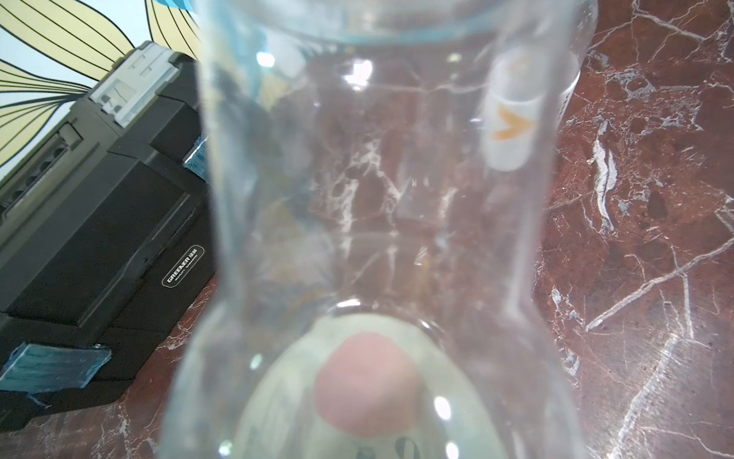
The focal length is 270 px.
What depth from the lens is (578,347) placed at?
0.240 meters

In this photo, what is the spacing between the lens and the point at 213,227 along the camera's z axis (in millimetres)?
353

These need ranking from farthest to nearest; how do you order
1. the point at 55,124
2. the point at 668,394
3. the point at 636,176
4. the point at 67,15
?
the point at 55,124 > the point at 67,15 > the point at 636,176 > the point at 668,394

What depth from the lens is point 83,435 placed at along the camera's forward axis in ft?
1.169

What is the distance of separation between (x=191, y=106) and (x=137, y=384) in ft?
1.156

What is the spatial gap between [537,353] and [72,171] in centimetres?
48.1

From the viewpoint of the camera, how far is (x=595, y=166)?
0.973 ft

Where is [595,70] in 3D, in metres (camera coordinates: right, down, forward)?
(0.286, -0.187, 0.341)

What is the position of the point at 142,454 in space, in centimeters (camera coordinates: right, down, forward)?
(-27.3, 25.5, 32.2)

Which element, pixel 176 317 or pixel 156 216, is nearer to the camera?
pixel 156 216

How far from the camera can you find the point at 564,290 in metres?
0.260

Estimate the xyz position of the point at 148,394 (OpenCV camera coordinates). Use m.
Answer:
(-0.288, 0.203, 0.351)

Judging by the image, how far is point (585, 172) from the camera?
0.297m

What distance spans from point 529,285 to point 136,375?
1.669ft

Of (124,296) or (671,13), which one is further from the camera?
(671,13)

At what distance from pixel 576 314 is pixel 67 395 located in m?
0.538

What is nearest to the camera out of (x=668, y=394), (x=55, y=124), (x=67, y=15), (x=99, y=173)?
(x=668, y=394)

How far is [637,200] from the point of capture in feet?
0.891

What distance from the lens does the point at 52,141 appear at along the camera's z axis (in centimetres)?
31.1

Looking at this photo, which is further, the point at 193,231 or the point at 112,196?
the point at 193,231

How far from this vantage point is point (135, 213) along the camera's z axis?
0.913ft

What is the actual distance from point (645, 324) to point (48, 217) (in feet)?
1.791

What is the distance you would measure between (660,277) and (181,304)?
536mm
